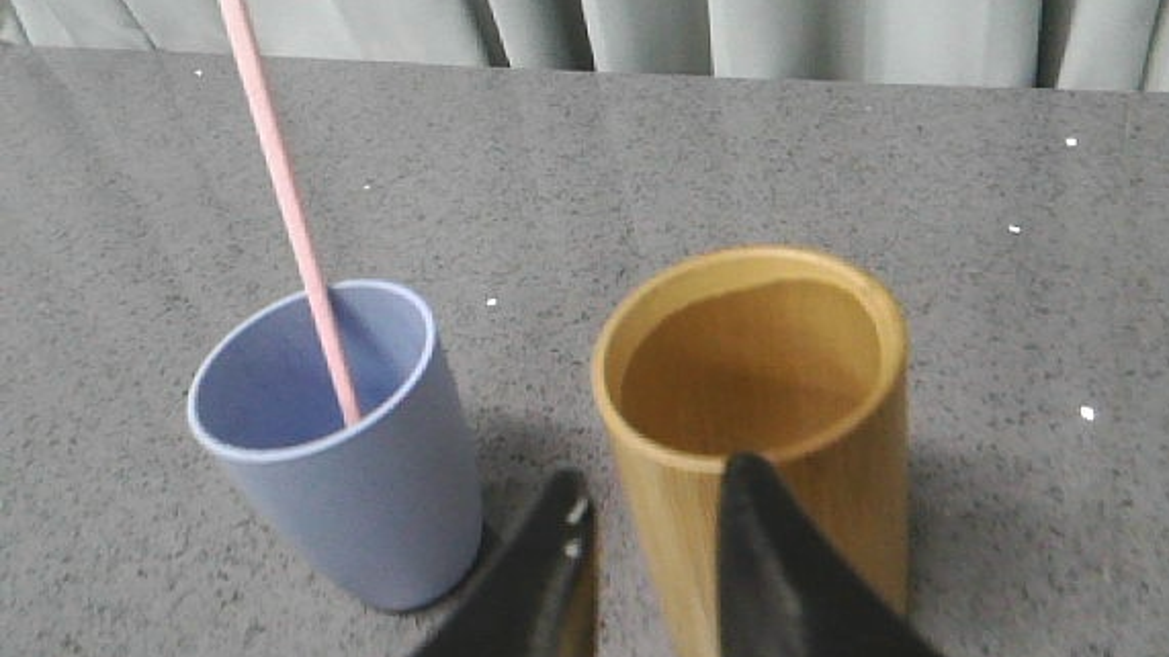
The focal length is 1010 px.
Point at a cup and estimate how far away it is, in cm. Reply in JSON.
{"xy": [375, 496], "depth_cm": 30.7}
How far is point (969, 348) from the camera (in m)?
0.420
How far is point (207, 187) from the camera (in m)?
0.623
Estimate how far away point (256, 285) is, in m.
0.535
